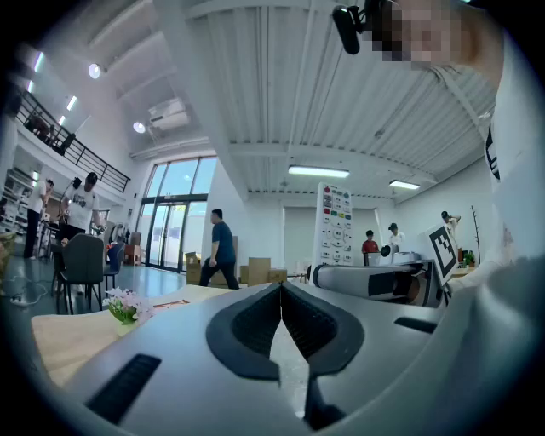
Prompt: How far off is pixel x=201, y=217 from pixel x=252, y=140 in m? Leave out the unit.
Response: 2.92

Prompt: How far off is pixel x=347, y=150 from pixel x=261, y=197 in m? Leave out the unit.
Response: 2.63

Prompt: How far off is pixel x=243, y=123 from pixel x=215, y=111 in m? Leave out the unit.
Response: 0.48

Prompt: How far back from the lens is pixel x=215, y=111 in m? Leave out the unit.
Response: 1.30

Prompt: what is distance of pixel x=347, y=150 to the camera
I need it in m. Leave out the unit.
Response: 2.11

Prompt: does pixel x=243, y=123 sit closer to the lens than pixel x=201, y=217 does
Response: Yes.

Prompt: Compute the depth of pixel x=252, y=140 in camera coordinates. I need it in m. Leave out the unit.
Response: 2.01

